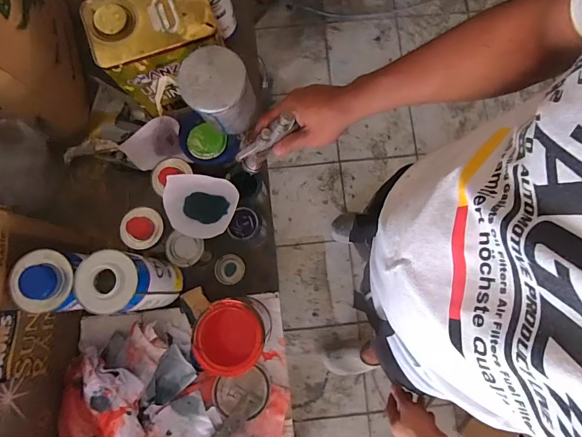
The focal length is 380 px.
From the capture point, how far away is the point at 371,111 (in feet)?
1.523

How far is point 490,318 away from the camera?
0.255 m

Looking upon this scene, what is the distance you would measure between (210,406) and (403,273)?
448 millimetres

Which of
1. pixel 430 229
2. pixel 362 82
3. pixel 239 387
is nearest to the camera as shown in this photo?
pixel 430 229

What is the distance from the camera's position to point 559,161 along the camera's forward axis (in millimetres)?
217

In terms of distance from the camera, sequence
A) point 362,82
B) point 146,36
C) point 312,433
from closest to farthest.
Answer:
point 362,82, point 146,36, point 312,433

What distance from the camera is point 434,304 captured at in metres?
0.307

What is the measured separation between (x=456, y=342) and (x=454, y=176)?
13.6 centimetres

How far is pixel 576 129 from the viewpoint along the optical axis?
8.19 inches

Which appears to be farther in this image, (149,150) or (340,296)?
(340,296)

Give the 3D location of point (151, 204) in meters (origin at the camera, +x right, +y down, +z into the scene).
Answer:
(-0.271, -0.027, 0.759)

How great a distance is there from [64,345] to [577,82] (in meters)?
0.795

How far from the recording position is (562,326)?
0.679ft

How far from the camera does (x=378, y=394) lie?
4.052 ft

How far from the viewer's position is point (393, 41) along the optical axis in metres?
1.526

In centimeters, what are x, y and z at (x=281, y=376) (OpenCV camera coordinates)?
(-1.5, 27.5, 65.9)

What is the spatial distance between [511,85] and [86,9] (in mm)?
552

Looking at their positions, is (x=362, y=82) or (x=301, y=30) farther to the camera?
(x=301, y=30)

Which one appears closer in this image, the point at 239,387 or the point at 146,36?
the point at 146,36

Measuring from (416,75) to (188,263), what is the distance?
0.446 metres

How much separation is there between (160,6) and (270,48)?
106.8 cm

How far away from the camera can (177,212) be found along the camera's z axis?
64.7 cm

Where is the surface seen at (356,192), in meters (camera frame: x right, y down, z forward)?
(0.250, -0.098, 1.407)
